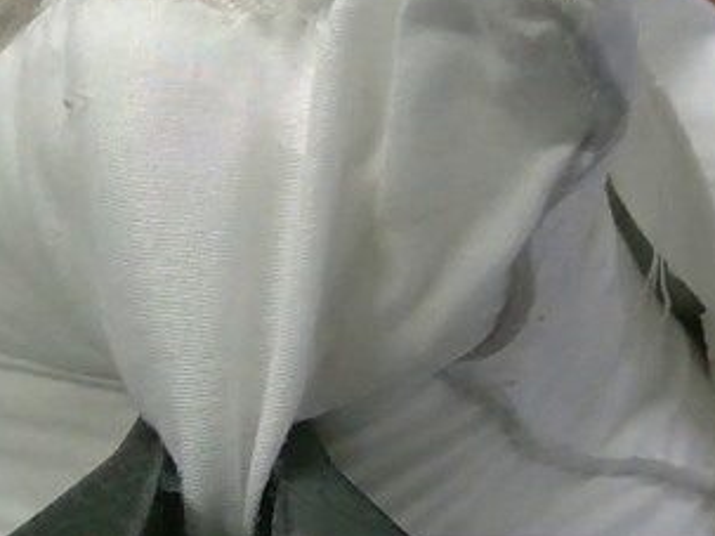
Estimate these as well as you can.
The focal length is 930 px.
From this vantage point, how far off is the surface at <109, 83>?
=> 12.4 cm
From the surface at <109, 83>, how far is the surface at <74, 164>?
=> 1.2 cm
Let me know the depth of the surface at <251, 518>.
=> 10.2 cm
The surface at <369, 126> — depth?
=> 11.8 cm
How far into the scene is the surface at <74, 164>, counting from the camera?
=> 12.5 cm
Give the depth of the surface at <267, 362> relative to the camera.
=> 11.1 cm
